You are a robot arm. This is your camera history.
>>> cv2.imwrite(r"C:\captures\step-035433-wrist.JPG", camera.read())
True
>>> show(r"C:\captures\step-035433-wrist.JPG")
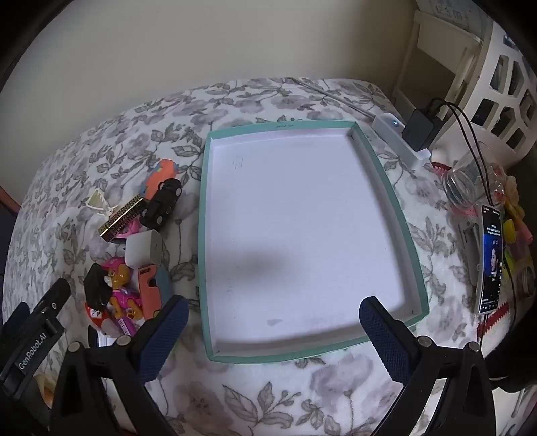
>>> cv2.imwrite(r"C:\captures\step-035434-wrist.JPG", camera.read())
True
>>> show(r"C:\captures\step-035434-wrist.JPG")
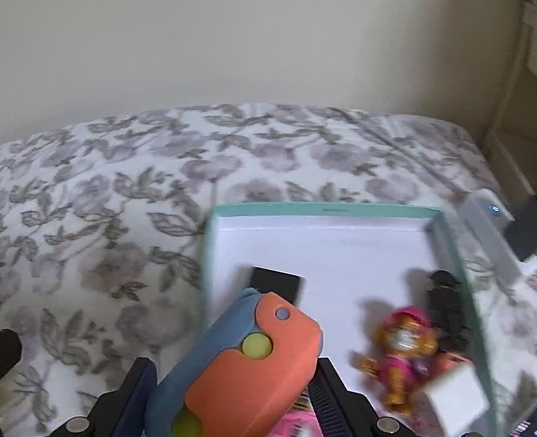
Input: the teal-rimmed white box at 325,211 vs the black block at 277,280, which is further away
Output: the teal-rimmed white box
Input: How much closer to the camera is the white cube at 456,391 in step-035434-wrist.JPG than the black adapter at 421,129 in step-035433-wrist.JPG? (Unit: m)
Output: 0.060 m
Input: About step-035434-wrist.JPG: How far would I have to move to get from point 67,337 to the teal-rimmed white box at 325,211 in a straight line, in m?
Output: approximately 0.271 m
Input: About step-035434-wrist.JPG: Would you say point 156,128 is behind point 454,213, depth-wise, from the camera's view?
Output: yes
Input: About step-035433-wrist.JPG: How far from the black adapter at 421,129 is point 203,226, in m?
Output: approximately 0.333 m
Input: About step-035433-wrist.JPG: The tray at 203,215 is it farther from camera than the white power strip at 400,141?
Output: no
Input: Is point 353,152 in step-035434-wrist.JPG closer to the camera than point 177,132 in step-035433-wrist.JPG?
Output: no
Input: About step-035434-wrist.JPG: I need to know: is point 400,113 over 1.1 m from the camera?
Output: no
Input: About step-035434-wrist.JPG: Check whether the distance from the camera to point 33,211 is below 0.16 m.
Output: no
